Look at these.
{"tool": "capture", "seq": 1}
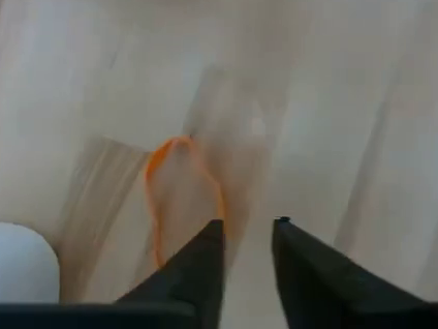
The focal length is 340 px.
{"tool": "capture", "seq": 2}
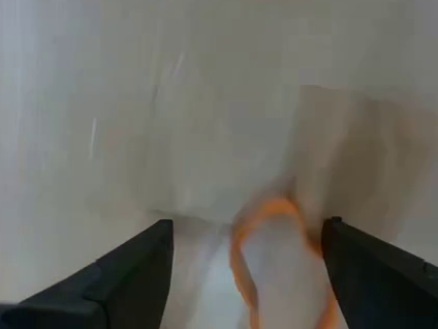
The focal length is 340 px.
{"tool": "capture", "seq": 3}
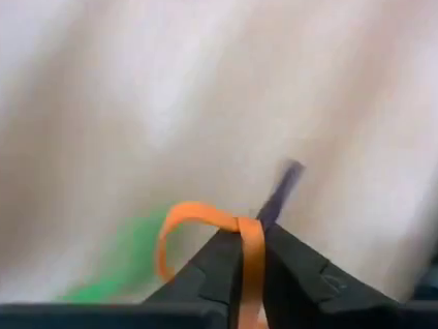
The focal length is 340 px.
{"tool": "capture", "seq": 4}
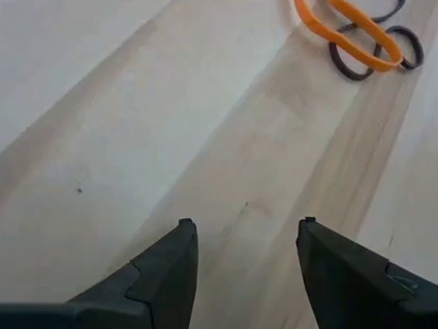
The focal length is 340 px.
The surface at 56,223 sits four inches from the camera.
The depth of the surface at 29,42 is four inches.
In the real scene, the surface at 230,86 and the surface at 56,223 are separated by three inches, point to point.
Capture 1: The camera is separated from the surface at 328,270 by three inches.
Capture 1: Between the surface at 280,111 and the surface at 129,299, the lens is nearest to the surface at 129,299.
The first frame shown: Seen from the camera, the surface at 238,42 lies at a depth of six inches.
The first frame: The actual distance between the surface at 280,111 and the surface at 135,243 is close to four inches.
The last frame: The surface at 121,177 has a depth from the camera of four inches.
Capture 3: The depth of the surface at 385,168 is six inches.
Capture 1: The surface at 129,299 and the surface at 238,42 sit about five inches from each other.
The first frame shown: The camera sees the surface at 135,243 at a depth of six inches.
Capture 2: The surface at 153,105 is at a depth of four inches.
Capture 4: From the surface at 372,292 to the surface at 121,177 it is three inches.
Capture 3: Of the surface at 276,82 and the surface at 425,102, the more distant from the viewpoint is the surface at 425,102.
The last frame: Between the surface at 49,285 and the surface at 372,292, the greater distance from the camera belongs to the surface at 49,285.
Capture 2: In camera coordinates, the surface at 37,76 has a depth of four inches.
